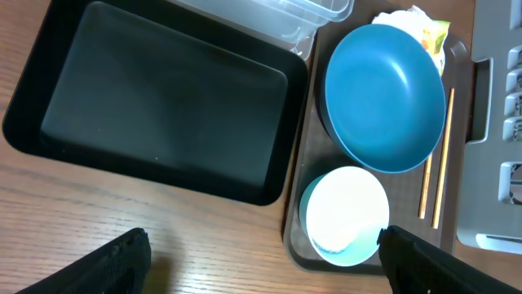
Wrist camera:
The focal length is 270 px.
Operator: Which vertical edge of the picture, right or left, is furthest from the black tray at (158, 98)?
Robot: right
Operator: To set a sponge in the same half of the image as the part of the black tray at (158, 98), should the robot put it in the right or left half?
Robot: left
